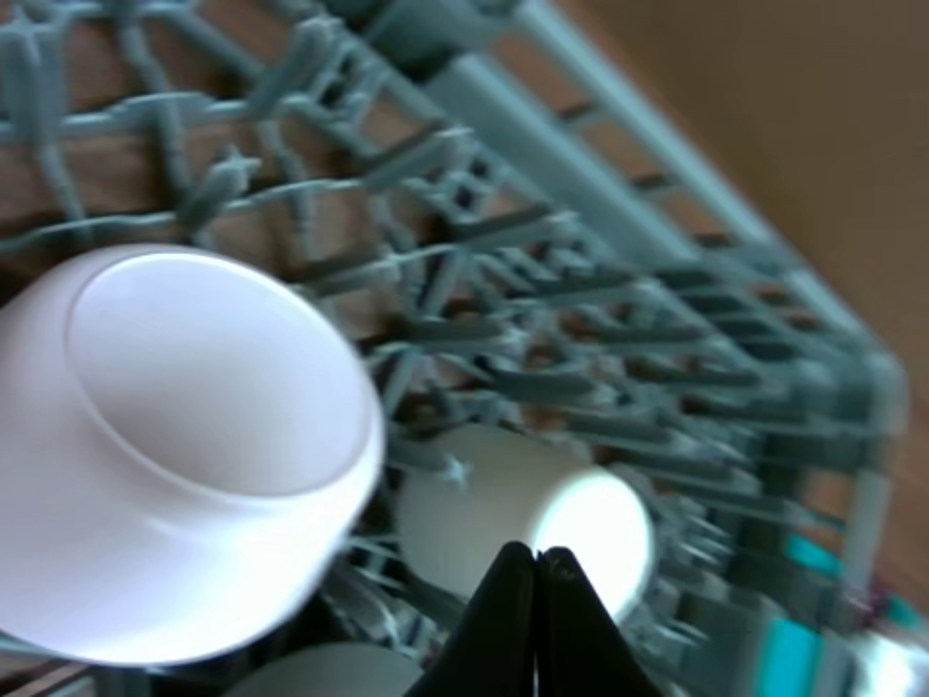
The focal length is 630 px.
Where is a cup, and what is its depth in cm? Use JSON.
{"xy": [539, 496], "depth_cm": 21.6}
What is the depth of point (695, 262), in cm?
34.1
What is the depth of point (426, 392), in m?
0.293
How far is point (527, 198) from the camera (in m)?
0.336
